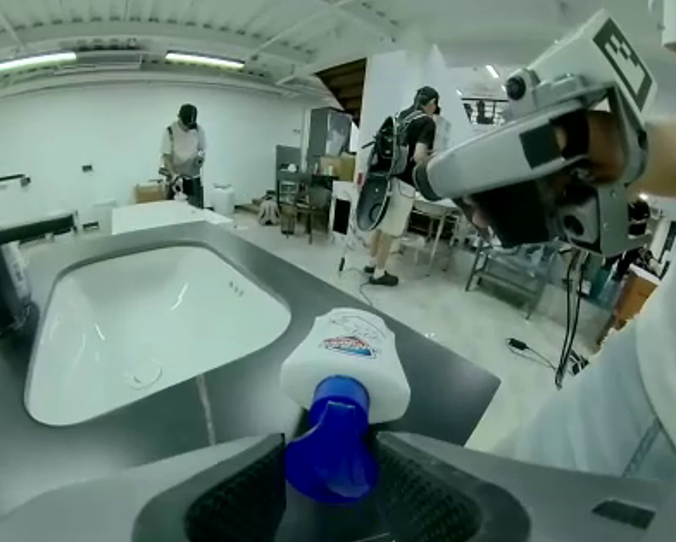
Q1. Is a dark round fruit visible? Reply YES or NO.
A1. NO

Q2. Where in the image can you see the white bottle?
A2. (347, 358)

